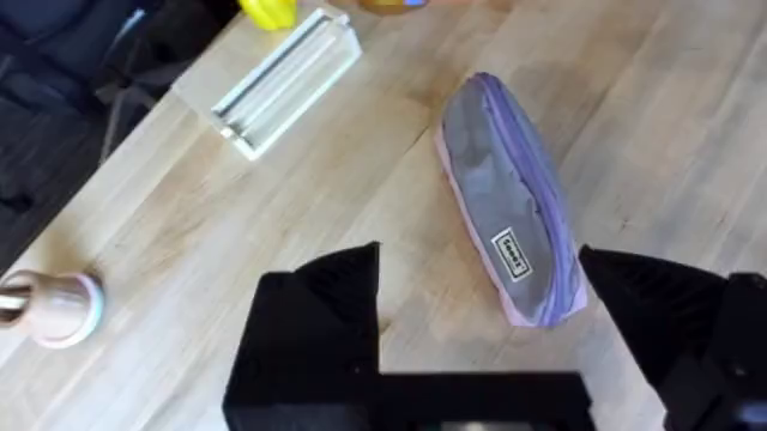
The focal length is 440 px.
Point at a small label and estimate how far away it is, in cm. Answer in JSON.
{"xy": [513, 254], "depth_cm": 35.8}
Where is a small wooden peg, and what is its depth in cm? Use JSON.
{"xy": [54, 304], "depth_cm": 42.4}
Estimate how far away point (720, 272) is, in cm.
35.9
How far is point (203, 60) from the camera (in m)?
0.465
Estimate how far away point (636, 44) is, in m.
0.433
